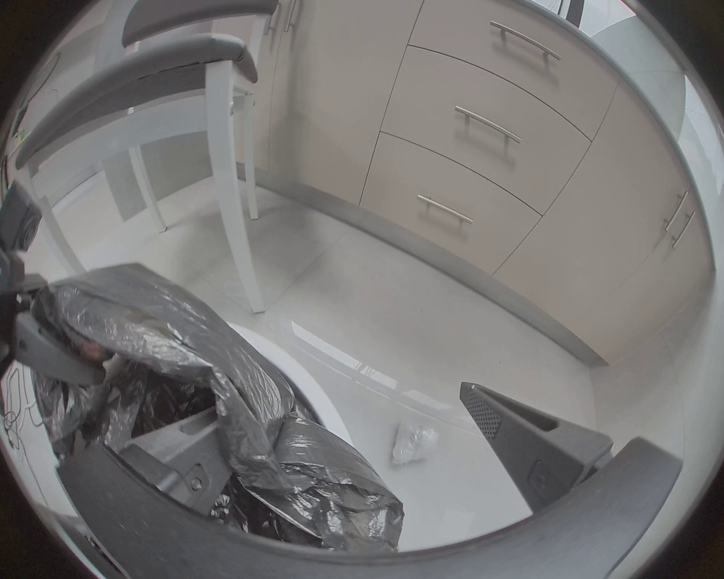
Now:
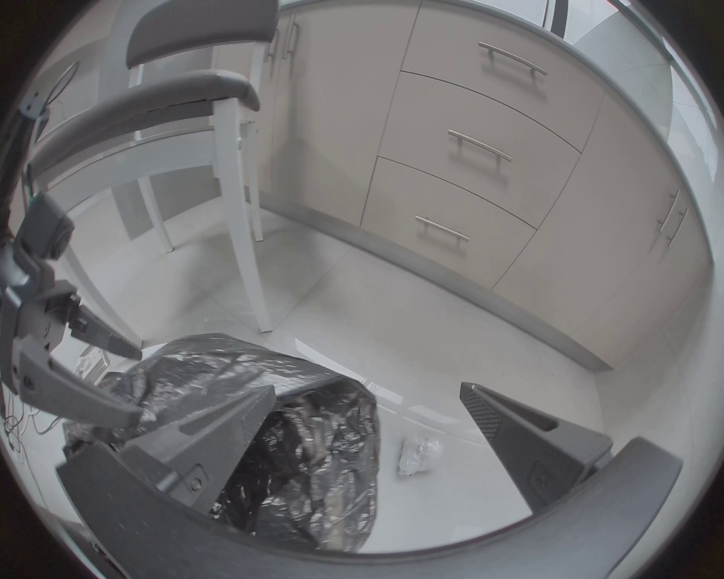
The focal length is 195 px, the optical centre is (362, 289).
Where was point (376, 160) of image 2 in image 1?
[377, 135]
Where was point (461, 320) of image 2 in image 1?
[460, 306]
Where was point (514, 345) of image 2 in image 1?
[512, 333]
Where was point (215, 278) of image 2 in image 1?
[207, 257]
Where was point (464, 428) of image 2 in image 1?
[459, 416]
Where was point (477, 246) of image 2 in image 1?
[480, 230]
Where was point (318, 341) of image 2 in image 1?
[313, 323]
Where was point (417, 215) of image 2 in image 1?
[419, 195]
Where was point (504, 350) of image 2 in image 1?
[502, 339]
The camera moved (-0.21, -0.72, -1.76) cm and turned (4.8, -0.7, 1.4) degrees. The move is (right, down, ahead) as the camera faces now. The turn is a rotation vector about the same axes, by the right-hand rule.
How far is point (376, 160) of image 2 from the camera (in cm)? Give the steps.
Same point in image 1: (377, 135)
Lens distortion: too large to triangulate
Depth by eye ~ 45.2 cm
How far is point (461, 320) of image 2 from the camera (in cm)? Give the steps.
Same point in image 1: (460, 306)
Lens distortion: too large to triangulate
Depth by eye ~ 56.9 cm
